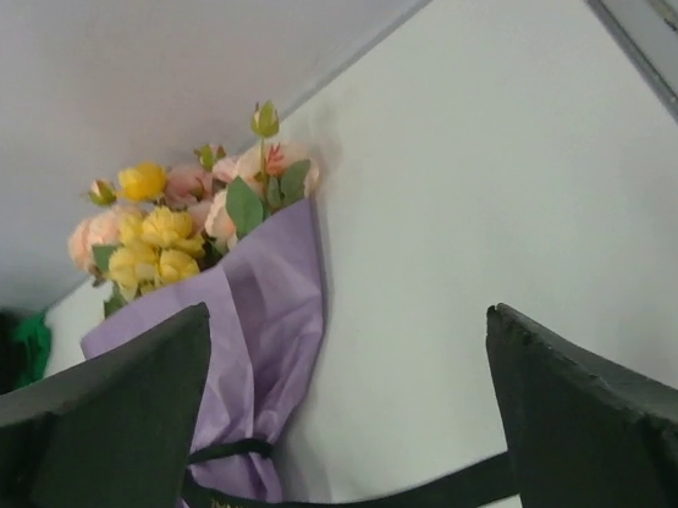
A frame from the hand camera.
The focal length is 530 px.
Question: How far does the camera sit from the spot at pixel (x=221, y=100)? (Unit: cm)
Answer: about 57.6 cm

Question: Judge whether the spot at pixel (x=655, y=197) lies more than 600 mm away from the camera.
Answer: no

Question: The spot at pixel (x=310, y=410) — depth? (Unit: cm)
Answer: about 41.3 cm

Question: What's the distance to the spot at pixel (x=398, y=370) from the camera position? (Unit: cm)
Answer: about 37.4 cm

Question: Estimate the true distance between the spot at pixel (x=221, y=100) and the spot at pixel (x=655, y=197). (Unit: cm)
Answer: about 43.6 cm

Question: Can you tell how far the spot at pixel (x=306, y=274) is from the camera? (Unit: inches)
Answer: about 17.3 in

